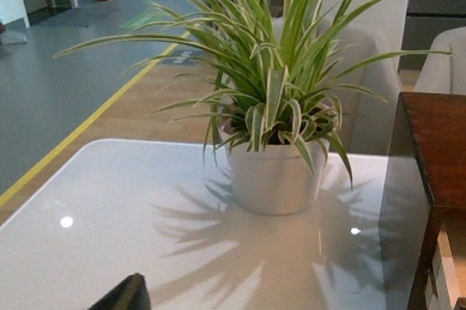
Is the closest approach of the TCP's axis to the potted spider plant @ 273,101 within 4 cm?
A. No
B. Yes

A.

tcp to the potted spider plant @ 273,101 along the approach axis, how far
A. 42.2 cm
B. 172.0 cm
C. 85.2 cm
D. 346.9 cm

A.

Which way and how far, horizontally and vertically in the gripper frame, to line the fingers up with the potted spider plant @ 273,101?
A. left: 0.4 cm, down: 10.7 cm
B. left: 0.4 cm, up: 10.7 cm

A.

